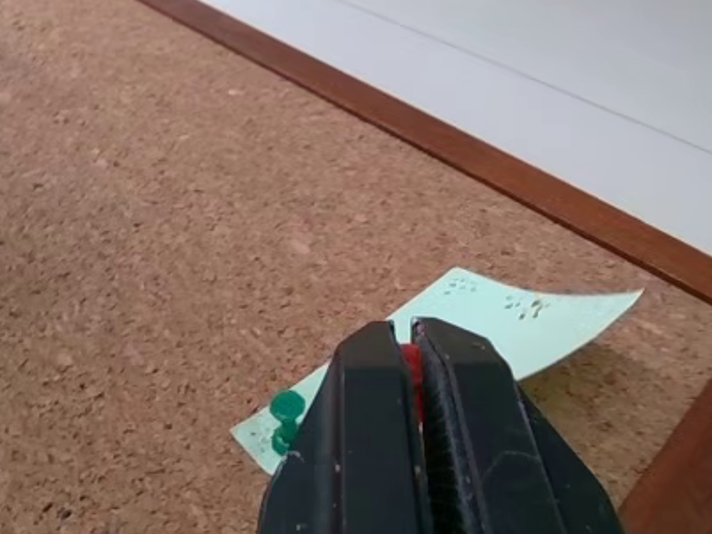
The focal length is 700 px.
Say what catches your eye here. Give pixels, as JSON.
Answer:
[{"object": "red pushpin", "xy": [412, 362]}]

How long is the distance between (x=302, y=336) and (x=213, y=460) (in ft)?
0.120

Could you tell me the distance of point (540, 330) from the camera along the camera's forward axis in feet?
0.510

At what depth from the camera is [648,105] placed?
11.22 inches

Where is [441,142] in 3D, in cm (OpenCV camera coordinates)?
(2.7, -3.9, 22.2)

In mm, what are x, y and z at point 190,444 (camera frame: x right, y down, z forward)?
(-31, 34, 130)

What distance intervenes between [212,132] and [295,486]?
0.167m

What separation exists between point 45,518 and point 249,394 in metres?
0.043

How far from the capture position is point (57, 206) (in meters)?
0.180

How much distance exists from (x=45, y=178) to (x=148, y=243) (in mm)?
42

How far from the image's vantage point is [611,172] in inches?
9.50

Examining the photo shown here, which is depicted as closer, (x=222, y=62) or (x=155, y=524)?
(x=155, y=524)

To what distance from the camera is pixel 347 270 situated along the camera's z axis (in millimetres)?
173

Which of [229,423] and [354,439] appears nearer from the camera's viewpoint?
[354,439]

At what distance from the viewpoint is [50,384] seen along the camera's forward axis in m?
0.137

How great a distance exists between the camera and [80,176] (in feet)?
0.628

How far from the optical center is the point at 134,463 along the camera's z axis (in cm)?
12.6

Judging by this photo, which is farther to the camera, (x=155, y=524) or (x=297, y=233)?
(x=297, y=233)
